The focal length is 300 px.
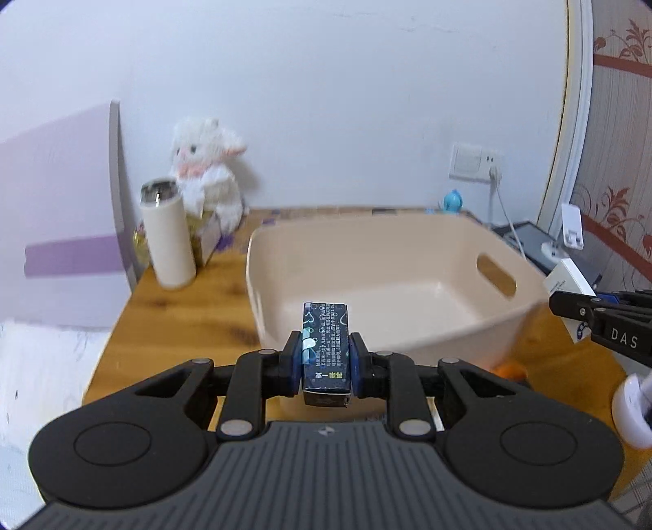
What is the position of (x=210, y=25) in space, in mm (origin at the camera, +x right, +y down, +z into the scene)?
(-235, -485, 439)

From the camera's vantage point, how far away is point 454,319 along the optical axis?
15.12 inches

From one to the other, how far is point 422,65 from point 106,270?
2.813 ft

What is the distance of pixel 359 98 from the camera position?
0.579 meters

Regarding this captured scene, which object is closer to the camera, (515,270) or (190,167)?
(515,270)

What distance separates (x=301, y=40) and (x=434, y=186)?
0.472 m

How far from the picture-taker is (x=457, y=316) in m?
0.386

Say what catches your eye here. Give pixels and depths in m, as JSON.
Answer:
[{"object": "wooden table", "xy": [134, 326], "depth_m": 0.344}, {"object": "dark printed box", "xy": [324, 346], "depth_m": 0.135}]

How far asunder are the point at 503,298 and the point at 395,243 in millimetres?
160

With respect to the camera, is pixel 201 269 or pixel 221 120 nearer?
pixel 201 269

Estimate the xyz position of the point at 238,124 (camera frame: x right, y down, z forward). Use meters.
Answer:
(-0.186, -0.295, 0.574)

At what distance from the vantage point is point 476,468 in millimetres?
43

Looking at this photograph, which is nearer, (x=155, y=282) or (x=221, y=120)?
(x=155, y=282)

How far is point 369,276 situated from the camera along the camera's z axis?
0.411 m

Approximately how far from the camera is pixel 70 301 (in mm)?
579

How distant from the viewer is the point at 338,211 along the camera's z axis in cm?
68.2

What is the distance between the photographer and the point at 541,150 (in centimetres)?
69.1

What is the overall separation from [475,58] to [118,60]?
82.0cm
